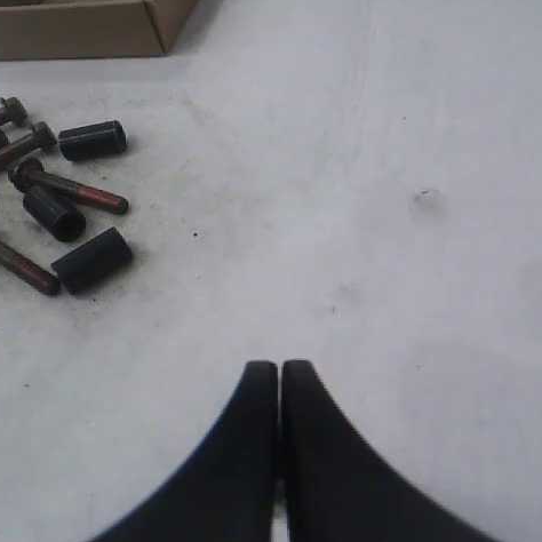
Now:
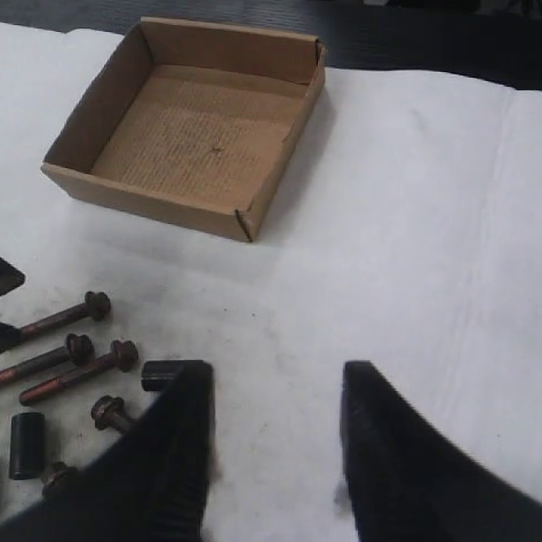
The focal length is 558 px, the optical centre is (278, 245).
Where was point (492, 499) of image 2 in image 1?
on the gripper
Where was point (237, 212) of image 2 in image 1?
[145, 3]
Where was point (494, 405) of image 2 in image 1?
[394, 106]
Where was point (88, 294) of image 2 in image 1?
[1, 100]
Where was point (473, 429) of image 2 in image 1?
[378, 124]
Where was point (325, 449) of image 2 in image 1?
[245, 165]
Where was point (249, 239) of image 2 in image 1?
[162, 48]
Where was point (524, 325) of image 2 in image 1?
[413, 57]
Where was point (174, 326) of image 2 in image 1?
[92, 119]
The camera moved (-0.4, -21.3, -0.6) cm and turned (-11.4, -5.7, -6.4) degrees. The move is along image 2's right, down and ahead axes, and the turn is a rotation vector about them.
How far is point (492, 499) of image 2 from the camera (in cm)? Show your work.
Same point in image 1: it moves with the camera, so can't triangulate
Estimated depth ≈ 7.0 cm
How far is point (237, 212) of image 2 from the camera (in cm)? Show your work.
Same point in image 1: (145, 3)
Lens distortion: small
Without the rotation = (145, 3) rotated by (11.4, 5.7, 6.4) degrees = (227, -150)
Shift in y = -150 − 212 = -362 px
Pixels from centre = -150 − 245 = -395 px
Depth = (focal length × move down − pixels from centre × move ahead) ÷ shift = (558 × (-21.3) − (-395) × (-0.6)) ÷ (-362) = (-11885.4 − 237) ÷ (-362) = -12122.4 ÷ (-362) = 33.5 cm
